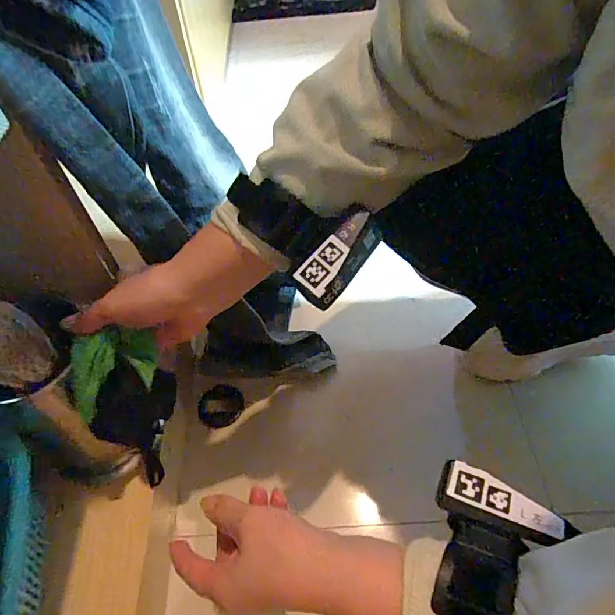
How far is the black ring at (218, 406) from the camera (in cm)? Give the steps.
Edge pixels: (197, 406), (245, 406)
Real span: about 6.2 cm
Span in the image = 245 - 197 = 48 px
Focal length: about 440 px
Distance from the camera = focal length * real span / span in the image = 440 * 6.2 / 48 = 56.8 cm
